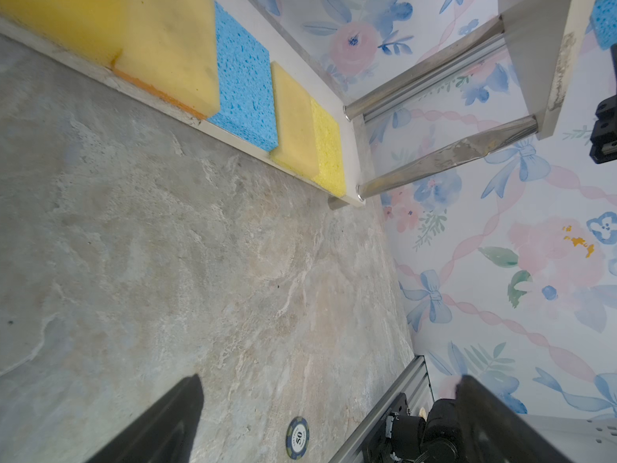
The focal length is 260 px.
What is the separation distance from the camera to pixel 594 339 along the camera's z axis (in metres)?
0.52

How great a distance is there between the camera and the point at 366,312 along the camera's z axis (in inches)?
20.96

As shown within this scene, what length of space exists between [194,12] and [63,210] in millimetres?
185

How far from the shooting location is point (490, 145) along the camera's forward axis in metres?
0.36

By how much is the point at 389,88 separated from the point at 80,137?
0.45 m

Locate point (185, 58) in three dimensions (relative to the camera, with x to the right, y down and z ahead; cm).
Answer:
(-9.6, -12.8, 22.1)

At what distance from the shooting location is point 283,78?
33.1 cm

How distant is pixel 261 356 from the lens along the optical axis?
310 mm

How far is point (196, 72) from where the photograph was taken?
226mm

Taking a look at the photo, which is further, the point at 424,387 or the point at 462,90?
the point at 462,90

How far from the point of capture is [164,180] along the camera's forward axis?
27.5 centimetres

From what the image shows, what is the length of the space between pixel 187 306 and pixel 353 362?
31.3 centimetres

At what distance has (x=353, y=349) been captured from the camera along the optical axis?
464mm

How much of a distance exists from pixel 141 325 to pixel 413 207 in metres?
0.74

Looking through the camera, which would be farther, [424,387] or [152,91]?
[424,387]

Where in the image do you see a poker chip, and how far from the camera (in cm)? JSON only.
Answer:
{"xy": [298, 438], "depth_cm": 31.7}

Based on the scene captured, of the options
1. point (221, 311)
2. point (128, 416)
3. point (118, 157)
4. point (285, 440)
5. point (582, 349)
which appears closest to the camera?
point (128, 416)

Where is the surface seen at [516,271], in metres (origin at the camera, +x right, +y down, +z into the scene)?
(0.517, 0.094, 0.614)
